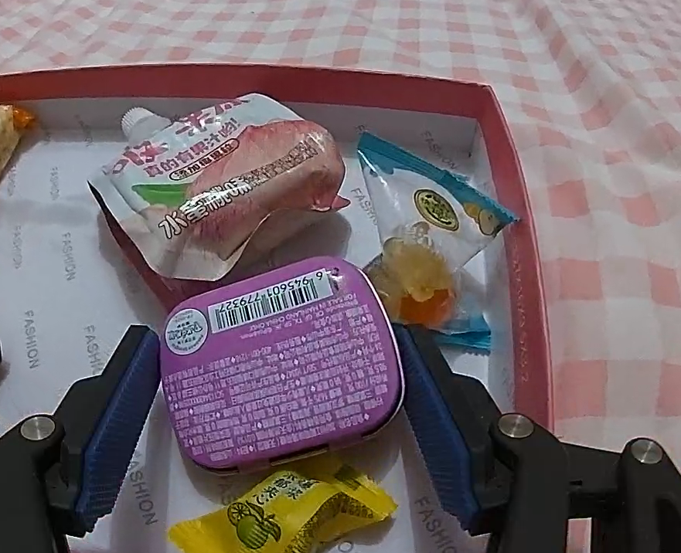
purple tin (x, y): [280, 373]
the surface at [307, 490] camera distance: 10.1 centimeters
